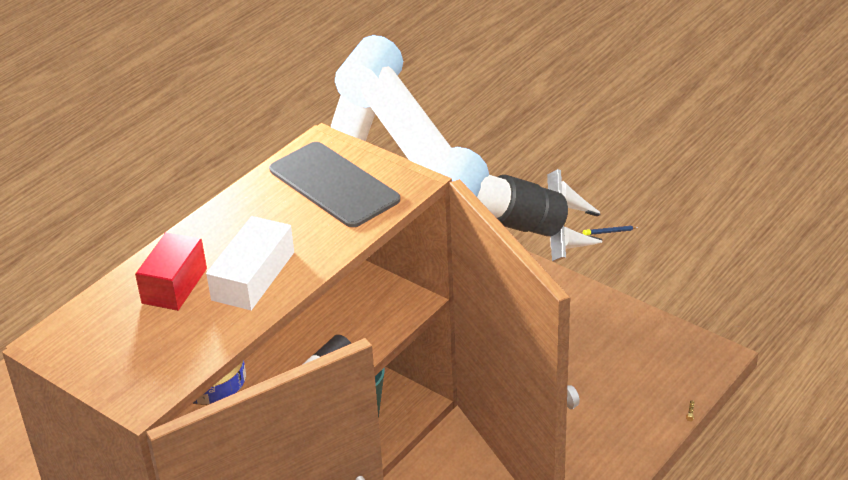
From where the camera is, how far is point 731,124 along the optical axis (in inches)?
143.10

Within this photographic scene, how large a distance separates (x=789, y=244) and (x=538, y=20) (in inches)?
45.10

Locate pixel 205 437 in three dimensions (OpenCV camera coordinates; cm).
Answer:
(-21.1, 19.1, 139.2)

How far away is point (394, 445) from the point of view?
1.81 metres

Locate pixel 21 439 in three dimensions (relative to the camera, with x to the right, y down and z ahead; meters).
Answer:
(-0.522, 0.259, 1.869)

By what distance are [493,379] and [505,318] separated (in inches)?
4.94

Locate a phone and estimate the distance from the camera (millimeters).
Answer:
(334, 184), 1645 millimeters

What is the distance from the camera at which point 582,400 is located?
1883mm

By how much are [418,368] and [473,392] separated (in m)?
0.10

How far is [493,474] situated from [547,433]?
0.597ft

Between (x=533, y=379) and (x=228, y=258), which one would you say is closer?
(x=228, y=258)

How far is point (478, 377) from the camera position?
1.78 metres

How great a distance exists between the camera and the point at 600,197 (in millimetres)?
3422

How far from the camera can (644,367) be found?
192.6cm

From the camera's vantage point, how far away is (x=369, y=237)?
1.58 m

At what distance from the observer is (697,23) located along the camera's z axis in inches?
158.42

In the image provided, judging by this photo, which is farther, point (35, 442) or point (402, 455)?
point (402, 455)

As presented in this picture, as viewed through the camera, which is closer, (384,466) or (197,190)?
(384,466)
